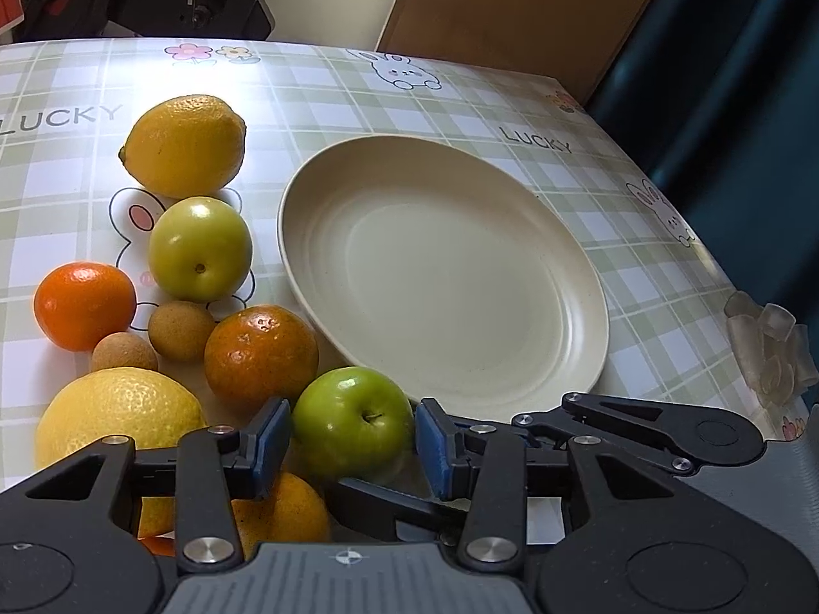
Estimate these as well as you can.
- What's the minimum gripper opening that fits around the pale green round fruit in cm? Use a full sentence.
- Width-wise, the pale green round fruit comes in at 4.4 centimetres.
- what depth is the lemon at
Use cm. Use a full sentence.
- The distance from the camera to the lemon comes out to 20.9 centimetres.
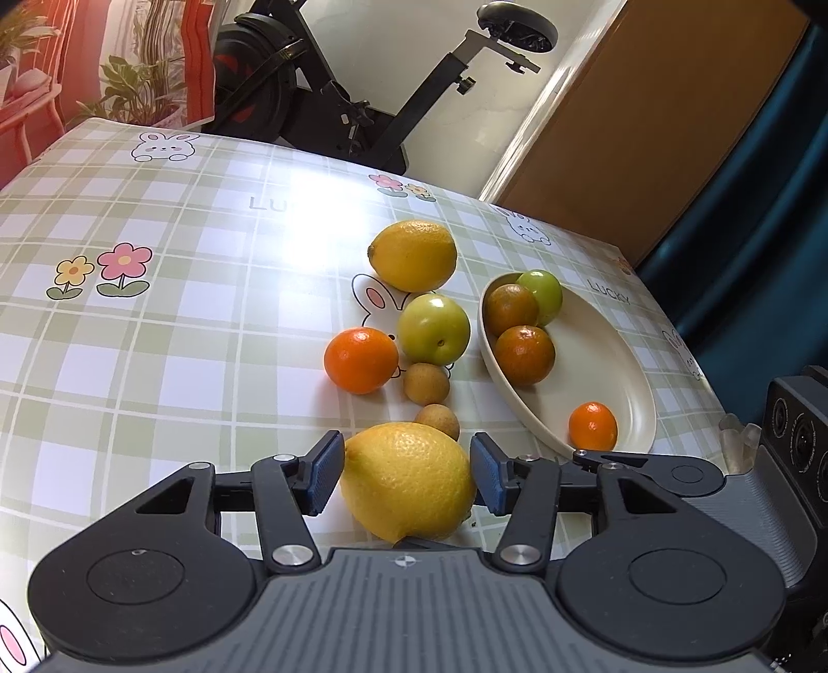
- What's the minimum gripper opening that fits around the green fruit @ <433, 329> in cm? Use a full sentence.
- Width-wise, the green fruit @ <433, 329> comes in at 4.5 centimetres.
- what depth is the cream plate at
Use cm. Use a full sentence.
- The distance from the camera to the cream plate comes out to 33.3 centimetres.
